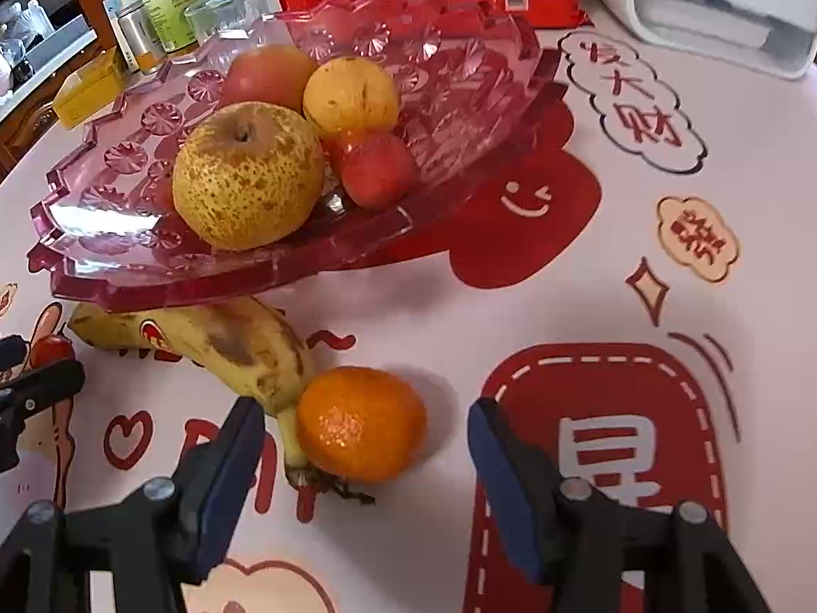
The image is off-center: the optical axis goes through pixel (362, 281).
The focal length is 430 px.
With the camera at the origin and axes x right, y forward, z up, what are the coordinates of the tangerine in mm? [-1, 116, -35]
